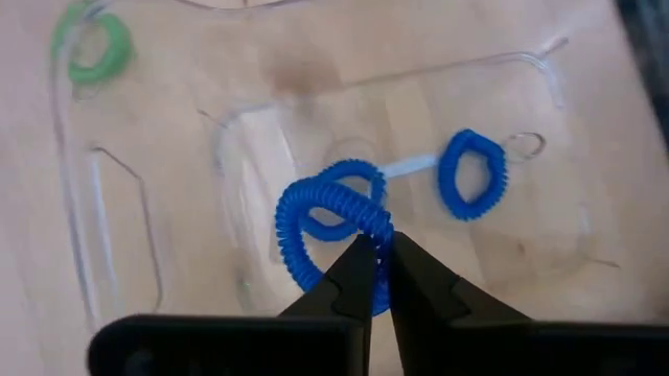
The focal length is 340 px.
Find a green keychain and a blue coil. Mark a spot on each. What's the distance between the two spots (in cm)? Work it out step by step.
Green keychain: pixel (110, 66), depth: about 22.0 cm
Blue coil: pixel (467, 141), depth: about 20.6 cm
Offset across the image: about 23.5 cm
Depth offset = 22.0 - 20.6 = 1.4 cm
Distance = sqrt(offset across the image^2 + depth offset^2) = sqrt(23.5^2 + 1.4^2) = 23.5 cm
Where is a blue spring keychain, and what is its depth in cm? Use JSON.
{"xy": [317, 191], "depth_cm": 11.0}
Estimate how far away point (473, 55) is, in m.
0.23
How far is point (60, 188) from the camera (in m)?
0.22
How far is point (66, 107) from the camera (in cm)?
22.0
